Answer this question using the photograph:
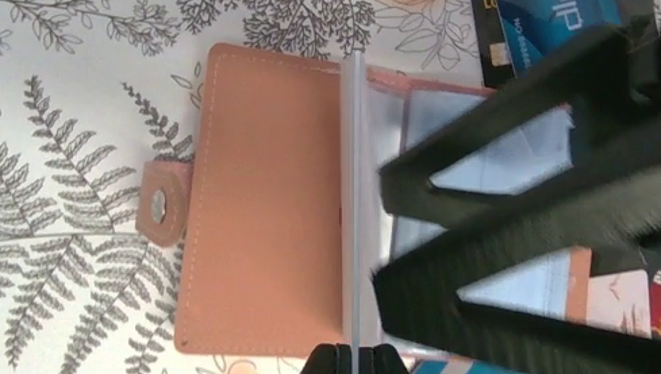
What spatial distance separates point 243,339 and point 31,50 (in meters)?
0.118

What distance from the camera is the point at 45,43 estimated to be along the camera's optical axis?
19.0cm

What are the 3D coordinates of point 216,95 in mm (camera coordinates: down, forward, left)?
(-31, 196, 38)

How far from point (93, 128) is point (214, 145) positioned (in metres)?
0.040

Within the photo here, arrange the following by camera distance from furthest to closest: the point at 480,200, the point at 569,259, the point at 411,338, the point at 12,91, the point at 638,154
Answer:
the point at 569,259 > the point at 12,91 > the point at 480,200 > the point at 411,338 > the point at 638,154

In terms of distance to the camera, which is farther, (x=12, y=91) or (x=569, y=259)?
(x=569, y=259)

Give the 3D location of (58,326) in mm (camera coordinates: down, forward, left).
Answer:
(46, 196, 89)

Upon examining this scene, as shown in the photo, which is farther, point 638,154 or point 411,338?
point 411,338

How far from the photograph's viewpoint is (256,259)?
200 mm

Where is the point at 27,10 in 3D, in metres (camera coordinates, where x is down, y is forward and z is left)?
(-0.057, 0.188, 0.098)

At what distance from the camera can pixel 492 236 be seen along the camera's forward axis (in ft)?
0.338

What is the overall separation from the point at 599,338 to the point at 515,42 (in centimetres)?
14.7

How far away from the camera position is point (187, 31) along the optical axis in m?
0.200

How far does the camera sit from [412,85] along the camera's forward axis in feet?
0.708

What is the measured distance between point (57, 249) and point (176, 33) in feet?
0.269

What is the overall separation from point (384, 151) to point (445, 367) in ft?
0.288

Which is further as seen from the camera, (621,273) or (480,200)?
(621,273)

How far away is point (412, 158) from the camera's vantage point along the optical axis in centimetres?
16.3

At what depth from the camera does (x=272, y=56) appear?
0.200m

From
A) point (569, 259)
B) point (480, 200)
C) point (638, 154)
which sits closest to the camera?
point (638, 154)

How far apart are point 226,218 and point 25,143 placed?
69 millimetres

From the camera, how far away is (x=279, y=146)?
20.1 centimetres

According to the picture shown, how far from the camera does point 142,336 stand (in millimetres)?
202
